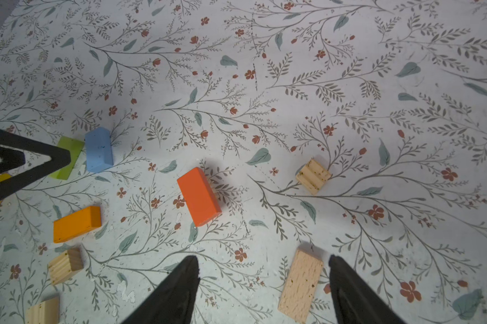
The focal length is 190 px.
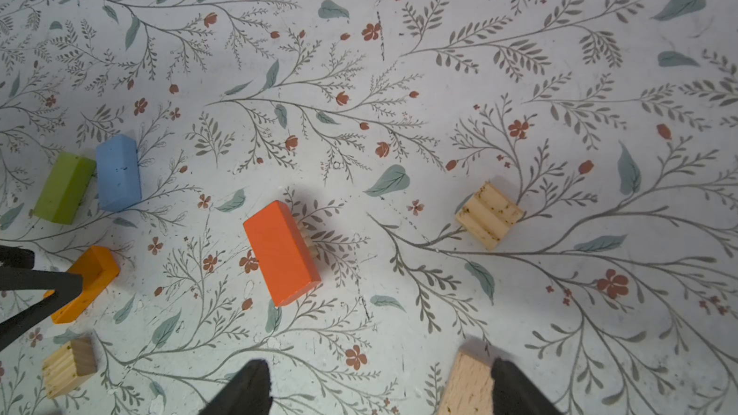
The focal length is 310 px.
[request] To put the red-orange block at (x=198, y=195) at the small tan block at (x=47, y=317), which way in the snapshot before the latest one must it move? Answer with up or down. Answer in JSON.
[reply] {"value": "down"}
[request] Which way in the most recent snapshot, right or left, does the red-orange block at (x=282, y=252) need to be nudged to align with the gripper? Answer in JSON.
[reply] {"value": "right"}
